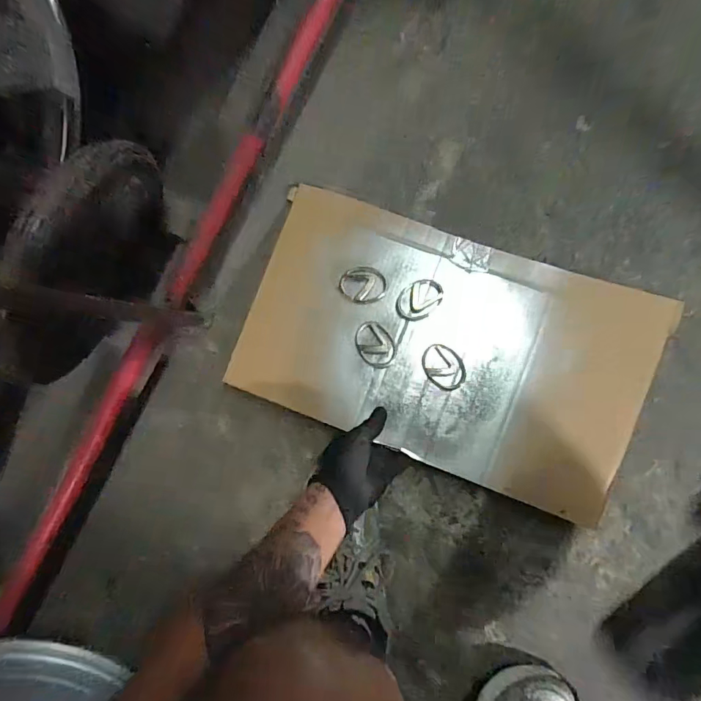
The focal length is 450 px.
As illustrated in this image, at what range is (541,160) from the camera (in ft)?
1.918

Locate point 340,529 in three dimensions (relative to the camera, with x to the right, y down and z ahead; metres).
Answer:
(-0.011, 0.190, 0.480)

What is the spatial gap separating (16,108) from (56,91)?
49 millimetres

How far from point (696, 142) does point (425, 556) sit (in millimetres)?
640

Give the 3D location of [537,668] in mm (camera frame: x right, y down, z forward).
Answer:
(245, 416, 588)

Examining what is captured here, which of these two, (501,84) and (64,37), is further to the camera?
(501,84)

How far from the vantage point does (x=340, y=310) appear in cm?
60.1

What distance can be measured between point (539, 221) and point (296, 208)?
324 millimetres

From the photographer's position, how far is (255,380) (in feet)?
1.987

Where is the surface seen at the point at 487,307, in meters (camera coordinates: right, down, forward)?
(0.178, -0.056, 0.585)

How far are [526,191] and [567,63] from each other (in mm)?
160

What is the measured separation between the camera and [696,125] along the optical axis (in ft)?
1.850

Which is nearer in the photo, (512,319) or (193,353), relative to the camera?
(512,319)

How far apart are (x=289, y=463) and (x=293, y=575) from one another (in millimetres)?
225

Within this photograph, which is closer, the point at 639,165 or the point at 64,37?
the point at 64,37

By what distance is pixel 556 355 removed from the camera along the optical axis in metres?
0.581

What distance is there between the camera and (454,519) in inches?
24.21

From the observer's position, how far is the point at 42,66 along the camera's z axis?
0.494 m

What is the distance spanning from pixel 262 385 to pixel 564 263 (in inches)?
16.88

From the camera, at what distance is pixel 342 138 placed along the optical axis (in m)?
0.609

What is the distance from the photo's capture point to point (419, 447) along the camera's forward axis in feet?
1.941
